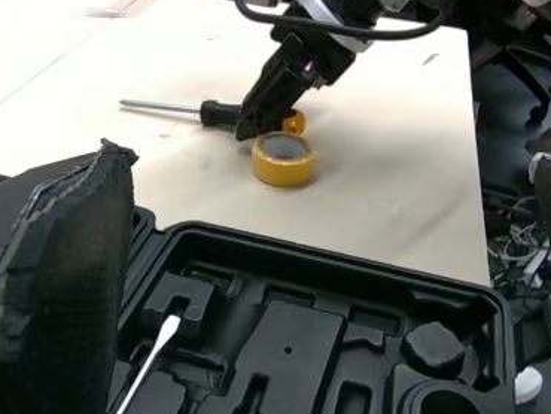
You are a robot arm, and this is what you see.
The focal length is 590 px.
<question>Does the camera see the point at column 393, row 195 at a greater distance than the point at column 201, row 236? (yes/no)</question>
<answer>Yes</answer>
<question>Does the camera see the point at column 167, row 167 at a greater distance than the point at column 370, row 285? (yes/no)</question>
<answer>Yes</answer>
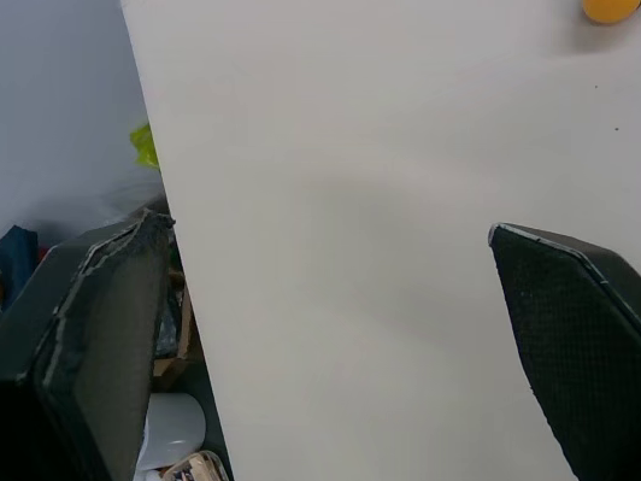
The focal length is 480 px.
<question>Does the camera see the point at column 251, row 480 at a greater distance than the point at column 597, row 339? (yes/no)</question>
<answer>Yes</answer>
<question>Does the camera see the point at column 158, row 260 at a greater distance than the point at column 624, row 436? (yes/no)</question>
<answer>Yes</answer>
